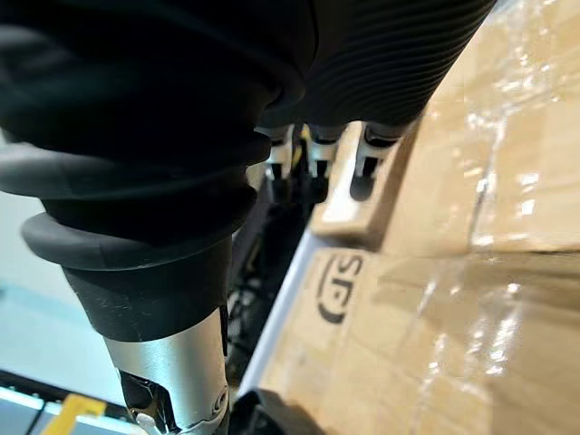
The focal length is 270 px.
How much depth separates the point at (343,30) from the point at (200,328)?
[A] 4.6 cm
[B] 9.9 cm
[C] 2.1 cm
[C]
I'd like the distance from the camera to the point at (323,112).
[A] 4.1 cm
[B] 18.8 cm
[C] 40.3 cm
[D] 8.7 cm
[D]
How far away does the point at (305,105) sit from the point where this was shot?
[A] 5.4 cm
[B] 3.5 cm
[C] 2.3 cm
[D] 8.4 cm
[D]
From where the camera sits, does the point at (376,33) lie nearer than the point at (299,111)?
[A] Yes
[B] No
[A]
